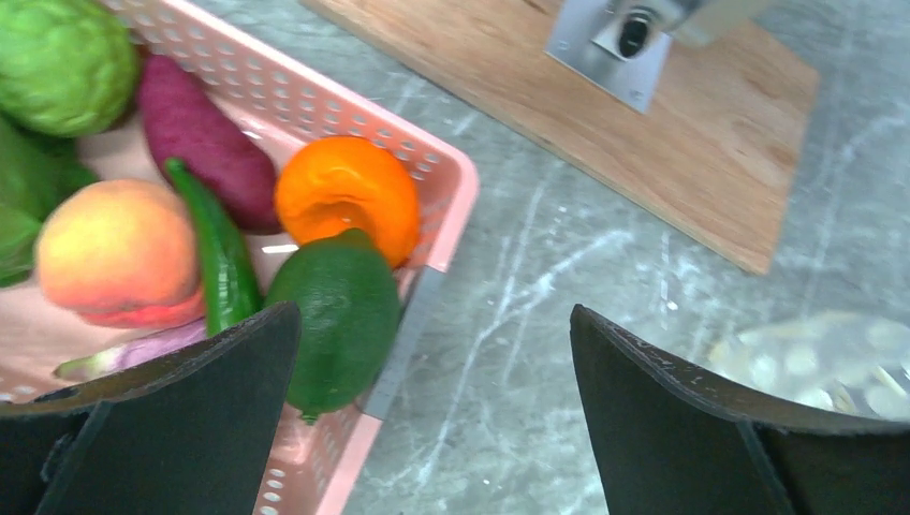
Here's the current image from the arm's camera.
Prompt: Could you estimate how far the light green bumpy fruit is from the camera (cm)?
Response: ~21.4 cm

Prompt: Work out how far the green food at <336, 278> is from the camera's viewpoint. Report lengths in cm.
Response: ~20.6 cm

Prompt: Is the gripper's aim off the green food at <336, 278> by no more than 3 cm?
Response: no

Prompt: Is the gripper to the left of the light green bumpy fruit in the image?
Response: no

